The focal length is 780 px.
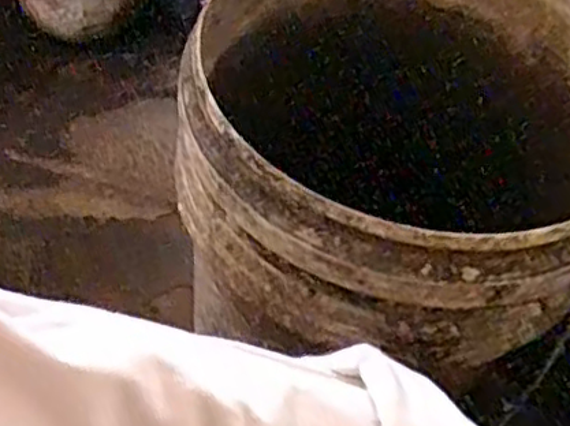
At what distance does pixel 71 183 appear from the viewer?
3.144 feet

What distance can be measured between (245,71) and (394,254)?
0.285 m

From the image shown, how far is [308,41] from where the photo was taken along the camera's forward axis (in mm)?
677

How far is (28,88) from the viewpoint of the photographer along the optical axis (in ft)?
3.574

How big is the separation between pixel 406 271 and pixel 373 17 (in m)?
0.289

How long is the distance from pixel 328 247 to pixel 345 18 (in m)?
0.278

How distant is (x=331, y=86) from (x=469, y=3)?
0.132 meters

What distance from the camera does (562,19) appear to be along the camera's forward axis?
628 millimetres

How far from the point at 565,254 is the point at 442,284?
2.78 inches

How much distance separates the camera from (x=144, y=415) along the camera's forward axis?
234 mm

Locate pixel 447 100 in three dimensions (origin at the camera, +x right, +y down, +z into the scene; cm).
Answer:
(13.7, -9.8, 69.1)

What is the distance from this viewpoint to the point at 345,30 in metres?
0.676

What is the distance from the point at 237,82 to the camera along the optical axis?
0.682 m

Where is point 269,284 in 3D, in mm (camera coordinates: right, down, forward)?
(-11, 47, 530)

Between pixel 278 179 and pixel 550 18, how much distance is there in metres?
0.302

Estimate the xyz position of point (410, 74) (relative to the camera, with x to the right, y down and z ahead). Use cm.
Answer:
(10.7, -12.1, 69.0)

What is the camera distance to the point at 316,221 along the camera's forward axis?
1.506 ft

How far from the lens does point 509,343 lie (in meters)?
0.537
